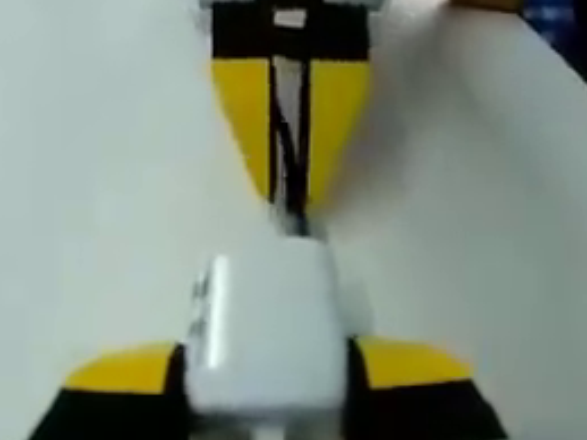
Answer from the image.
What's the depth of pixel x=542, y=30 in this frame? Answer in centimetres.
Looks like 30.2 centimetres.

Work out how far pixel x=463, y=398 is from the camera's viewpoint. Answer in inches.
Close to 3.2 inches.

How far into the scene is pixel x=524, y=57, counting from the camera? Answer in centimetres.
It's about 26.4 centimetres away.

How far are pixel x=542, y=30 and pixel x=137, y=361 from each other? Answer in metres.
Somewhere around 0.344 metres.

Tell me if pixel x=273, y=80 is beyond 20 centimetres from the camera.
no

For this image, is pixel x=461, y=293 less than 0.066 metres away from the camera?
no

